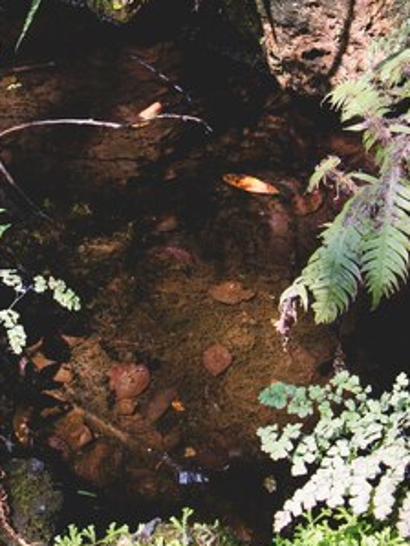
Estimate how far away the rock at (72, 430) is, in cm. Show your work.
Edges: (64, 415), (84, 447)
True size ~ 10.4 cm
Size in the image = sqrt((84 - 64)**2 + (447 - 415)**2) = 38 px
Focal length ~ 940 px
Depth = focal length * true size / size in the image = 940 * 10.4 / 38 = 257.3 cm
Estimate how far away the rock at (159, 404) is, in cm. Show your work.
Edges: (173, 390), (145, 420)
True size ~ 11.5 cm
Size in the image = sqrt((173 - 145)**2 + (420 - 390)**2) = 41 px
Depth = focal length * true size / size in the image = 940 * 11.5 / 41 = 263.7 cm
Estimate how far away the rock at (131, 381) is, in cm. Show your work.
Edges: (107, 380), (150, 380)
True size ~ 12.2 cm
Size in the image = 150 - 107 = 43 px
Depth = focal length * true size / size in the image = 940 * 12.2 / 43 = 266.7 cm
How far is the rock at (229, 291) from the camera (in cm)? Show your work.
Edges: (209, 293), (254, 293)
True size ~ 14.2 cm
Size in the image = 254 - 209 = 45 px
Depth = focal length * true size / size in the image = 940 * 14.2 / 45 = 296.6 cm
